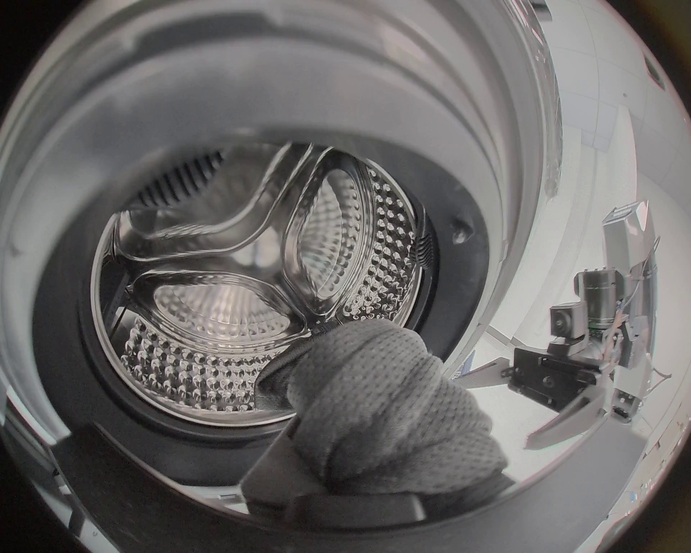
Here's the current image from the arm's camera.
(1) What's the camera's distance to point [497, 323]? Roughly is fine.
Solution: 151 cm.
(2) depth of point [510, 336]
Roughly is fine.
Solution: 143 cm.
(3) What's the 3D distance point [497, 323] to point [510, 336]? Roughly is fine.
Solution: 19 cm.
